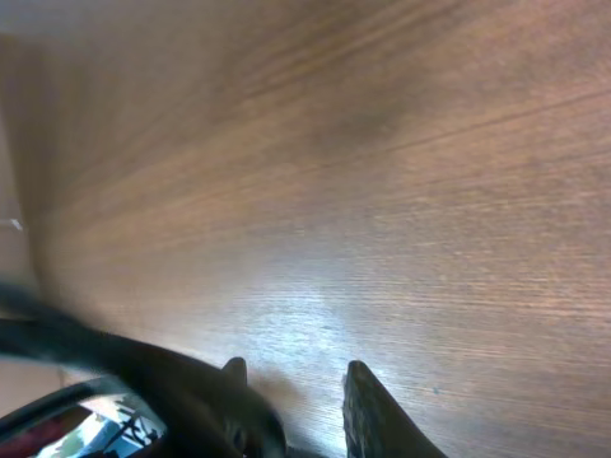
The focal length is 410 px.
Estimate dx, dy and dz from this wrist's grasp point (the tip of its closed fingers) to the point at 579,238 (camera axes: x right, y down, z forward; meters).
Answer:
(0.141, -0.030, 0.116)

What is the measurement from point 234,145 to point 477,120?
216 mm

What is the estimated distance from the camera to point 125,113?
0.51 metres

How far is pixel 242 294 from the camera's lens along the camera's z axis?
1.324 feet

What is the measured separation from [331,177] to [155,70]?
0.864 feet

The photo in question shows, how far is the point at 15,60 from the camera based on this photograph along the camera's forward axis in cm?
74.5

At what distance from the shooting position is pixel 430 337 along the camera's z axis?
0.28m

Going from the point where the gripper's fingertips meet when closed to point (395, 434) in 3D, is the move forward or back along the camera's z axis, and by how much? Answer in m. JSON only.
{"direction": "back", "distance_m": 0.034}

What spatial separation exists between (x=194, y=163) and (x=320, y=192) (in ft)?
0.56

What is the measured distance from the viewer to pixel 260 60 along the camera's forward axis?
13.37 inches

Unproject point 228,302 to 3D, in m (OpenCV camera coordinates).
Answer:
(-0.078, 0.074, 0.420)

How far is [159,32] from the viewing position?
429 mm

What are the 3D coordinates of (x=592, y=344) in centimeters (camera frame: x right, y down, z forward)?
(14.9, 6.0, 21.4)

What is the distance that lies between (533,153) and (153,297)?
459 millimetres

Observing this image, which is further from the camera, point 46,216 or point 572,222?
point 46,216

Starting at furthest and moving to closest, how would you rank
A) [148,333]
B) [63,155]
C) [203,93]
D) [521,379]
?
[63,155] > [148,333] > [203,93] > [521,379]

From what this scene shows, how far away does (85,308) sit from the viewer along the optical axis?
2.279 feet

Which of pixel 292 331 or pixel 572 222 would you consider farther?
pixel 292 331

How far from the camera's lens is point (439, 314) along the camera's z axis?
0.27 metres

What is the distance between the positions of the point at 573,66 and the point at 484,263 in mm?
112

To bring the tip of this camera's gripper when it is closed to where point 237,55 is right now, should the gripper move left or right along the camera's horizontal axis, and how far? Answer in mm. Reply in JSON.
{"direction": "left", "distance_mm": 58}

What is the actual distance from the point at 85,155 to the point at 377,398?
639 millimetres

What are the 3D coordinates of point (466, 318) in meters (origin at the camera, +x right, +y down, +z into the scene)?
(0.100, 0.056, 0.257)

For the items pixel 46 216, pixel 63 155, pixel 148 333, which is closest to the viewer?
pixel 148 333

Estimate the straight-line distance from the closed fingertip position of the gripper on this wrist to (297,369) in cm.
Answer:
28.8

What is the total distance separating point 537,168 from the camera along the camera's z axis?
0.22 m

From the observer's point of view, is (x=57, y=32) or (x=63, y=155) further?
(x=63, y=155)
